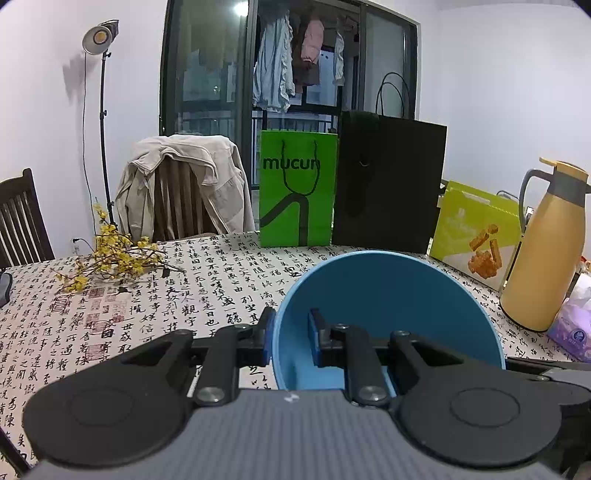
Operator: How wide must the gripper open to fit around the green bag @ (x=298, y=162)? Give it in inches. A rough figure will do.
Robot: That'd be about 7in.
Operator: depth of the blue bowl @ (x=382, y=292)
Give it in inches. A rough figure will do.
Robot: Around 8in.
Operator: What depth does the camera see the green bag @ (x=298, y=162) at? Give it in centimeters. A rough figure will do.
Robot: It's roughly 61cm from the lens.
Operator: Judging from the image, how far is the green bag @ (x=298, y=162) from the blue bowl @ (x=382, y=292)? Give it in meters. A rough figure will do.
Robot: It's about 0.47m.
